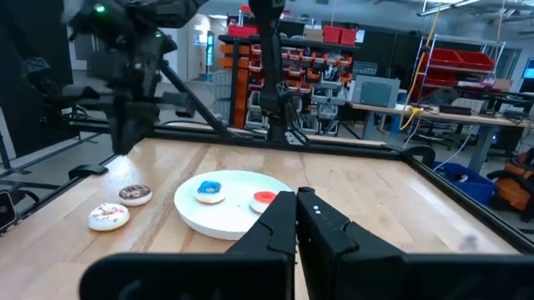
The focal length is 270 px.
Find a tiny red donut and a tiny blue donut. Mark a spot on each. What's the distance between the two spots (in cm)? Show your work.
Tiny red donut: at (264, 197), depth ~ 44.7 cm
Tiny blue donut: at (210, 187), depth ~ 45.8 cm
Offset in the image plane ~ 9.2 cm
Depth offset = 45.8 - 44.7 = 1.1 cm
Total distance = sqrt(offset in the image plane**2 + depth offset**2) = sqrt(9.2**2 + 1.1**2) = 9.3 cm
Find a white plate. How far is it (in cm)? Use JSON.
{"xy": [223, 220], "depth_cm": 39.4}
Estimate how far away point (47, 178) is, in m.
1.853
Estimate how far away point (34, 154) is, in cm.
203.9
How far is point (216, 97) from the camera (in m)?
2.547
